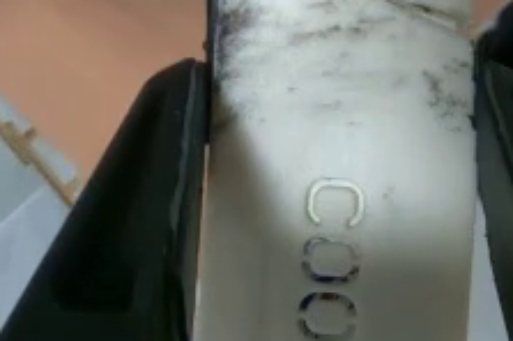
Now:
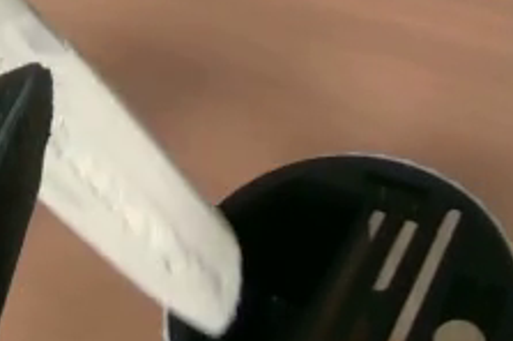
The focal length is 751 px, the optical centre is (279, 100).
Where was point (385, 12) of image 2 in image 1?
out of view
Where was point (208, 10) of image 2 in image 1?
out of view
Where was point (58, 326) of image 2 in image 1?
hidden
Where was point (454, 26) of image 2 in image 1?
out of view
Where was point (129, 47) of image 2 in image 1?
out of view
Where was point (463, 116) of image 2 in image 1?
out of view
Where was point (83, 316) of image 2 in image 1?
hidden
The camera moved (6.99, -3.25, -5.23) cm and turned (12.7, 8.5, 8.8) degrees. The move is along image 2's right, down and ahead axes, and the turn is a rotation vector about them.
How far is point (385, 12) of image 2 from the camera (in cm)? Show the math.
In image 1: out of view, so can't triangulate
Estimated depth ≈ 73.3 cm
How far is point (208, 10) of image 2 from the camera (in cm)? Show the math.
In image 1: out of view, so can't triangulate
Estimated depth ≈ 76.9 cm
